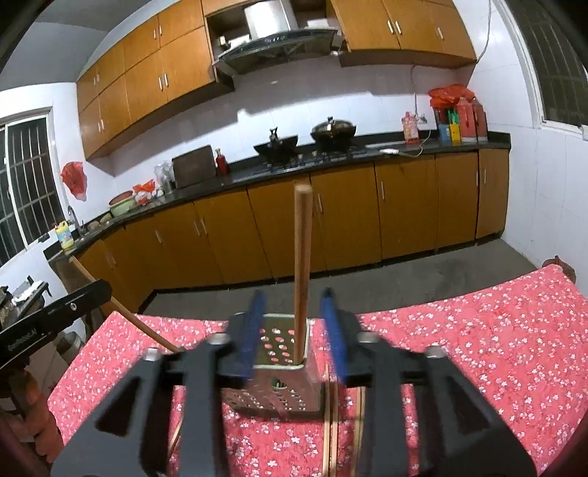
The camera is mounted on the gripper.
what is distance of the spot at x=370, y=145 to the camera
Answer in a sentence. It's about 1.58 meters away.
what is distance of the spot at x=156, y=69 to the camera
Answer in a sentence. It's about 1.13 meters away.
what is distance of the spot at x=243, y=325 to the camera
Answer in a sentence. It's about 0.09 meters away.
what is distance of the spot at x=208, y=128 to the camera
Answer in a sentence. It's about 1.69 meters away.
what is distance of the spot at x=204, y=135 to the camera
Answer in a sentence. It's about 1.71 meters away.
what is distance of the spot at x=240, y=235 to the camera
Answer in a sentence. It's about 1.44 meters away.
How far from the camera would you say the spot at x=231, y=93 is? Answer in a sentence. It's roughly 1.55 meters from the lens.
